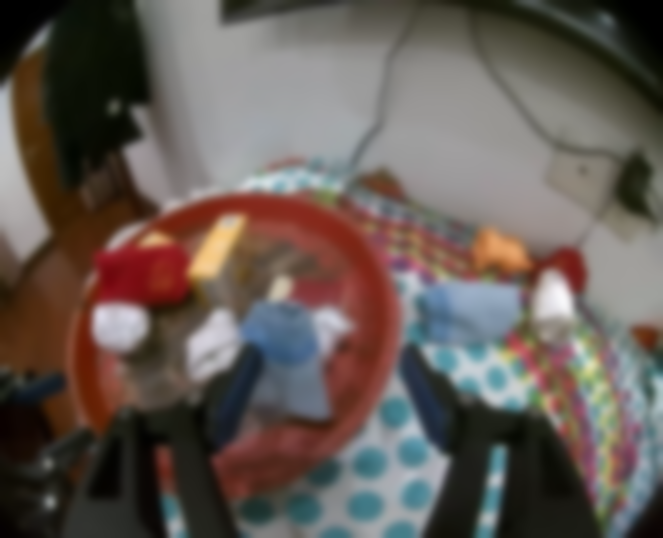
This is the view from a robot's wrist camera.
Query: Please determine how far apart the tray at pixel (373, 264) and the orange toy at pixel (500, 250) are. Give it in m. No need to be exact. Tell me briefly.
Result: About 0.16 metres.
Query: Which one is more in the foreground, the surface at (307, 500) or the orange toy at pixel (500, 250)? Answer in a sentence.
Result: The nearer one is the surface at (307, 500).
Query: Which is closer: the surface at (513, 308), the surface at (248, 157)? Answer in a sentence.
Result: I'd say the surface at (513, 308).
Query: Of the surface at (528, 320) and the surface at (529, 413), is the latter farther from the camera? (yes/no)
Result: no
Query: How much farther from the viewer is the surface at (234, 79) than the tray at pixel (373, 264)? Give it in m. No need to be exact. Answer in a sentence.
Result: I'd say 0.18 metres.
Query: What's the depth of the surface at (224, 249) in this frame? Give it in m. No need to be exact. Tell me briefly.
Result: About 0.21 metres.
